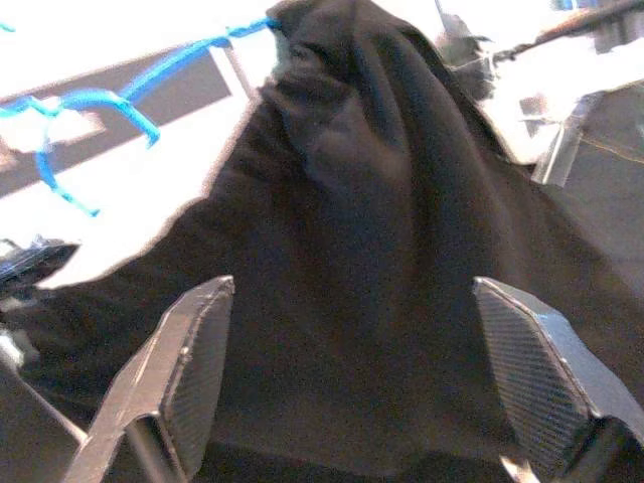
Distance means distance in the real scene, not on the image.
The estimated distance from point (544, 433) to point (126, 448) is 7.6 centimetres.
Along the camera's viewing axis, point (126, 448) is 6.4 centimetres out.
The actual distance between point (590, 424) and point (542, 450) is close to 1.6 centimetres.
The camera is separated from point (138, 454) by 6.6 centimetres.
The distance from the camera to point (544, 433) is 7.8 centimetres.
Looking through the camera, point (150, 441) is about 6.7 centimetres away.
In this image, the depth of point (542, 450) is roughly 8.0 centimetres.
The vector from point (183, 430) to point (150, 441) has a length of 0.7 centimetres.
